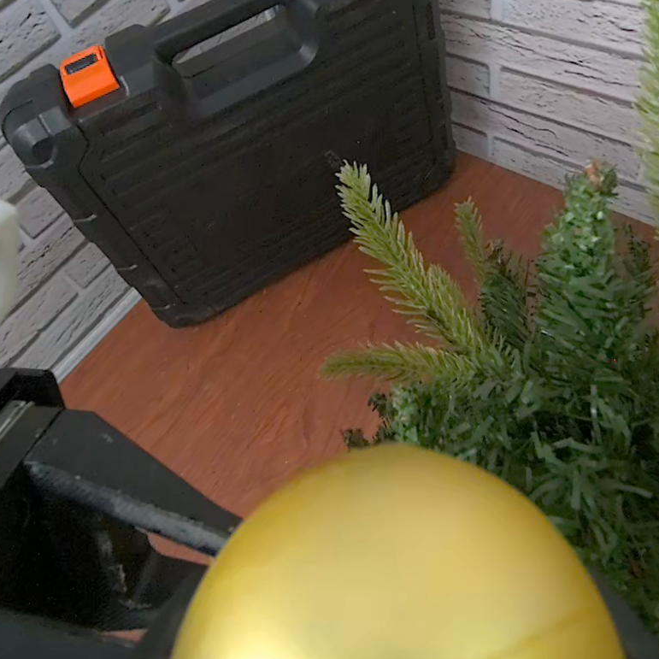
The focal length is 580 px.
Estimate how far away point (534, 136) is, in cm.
65.4
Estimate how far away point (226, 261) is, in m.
0.596
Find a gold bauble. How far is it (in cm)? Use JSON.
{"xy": [400, 657], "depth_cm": 6.4}
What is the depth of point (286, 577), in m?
0.071
